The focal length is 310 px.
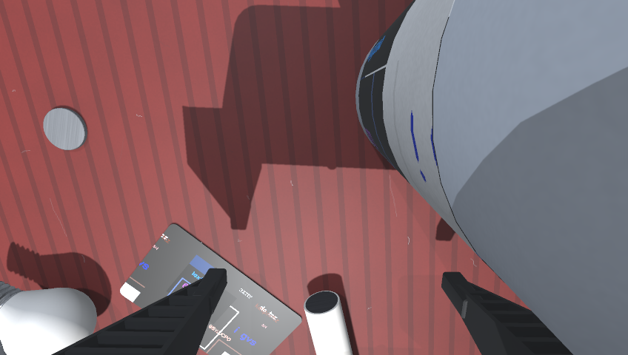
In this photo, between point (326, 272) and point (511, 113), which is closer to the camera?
point (511, 113)

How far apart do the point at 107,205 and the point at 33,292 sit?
5.4 cm

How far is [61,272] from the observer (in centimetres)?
16.8

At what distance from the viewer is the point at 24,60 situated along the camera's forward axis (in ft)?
0.462

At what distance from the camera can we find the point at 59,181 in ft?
0.508

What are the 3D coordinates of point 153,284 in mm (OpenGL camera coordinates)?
(-85, -57, -166)

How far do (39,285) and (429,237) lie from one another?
0.209m

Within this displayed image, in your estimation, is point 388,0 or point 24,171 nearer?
point 388,0

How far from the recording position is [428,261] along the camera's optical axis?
0.157m

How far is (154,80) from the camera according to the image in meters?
0.141

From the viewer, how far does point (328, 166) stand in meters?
0.147

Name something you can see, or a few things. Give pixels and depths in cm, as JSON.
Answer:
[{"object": "bottle", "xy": [518, 146], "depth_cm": 2.1}, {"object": "bulb", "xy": [44, 319], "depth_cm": 14.1}, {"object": "coin", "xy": [65, 129], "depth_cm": 14.6}, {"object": "card", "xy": [238, 309], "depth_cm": 16.8}]

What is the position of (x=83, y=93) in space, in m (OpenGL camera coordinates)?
(-0.106, 0.039, -0.144)

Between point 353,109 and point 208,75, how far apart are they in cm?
6.6

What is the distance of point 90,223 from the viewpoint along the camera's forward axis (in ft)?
0.525

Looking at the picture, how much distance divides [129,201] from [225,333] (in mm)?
87

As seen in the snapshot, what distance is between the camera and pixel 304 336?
0.172 meters

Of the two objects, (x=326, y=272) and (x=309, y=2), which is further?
(x=326, y=272)
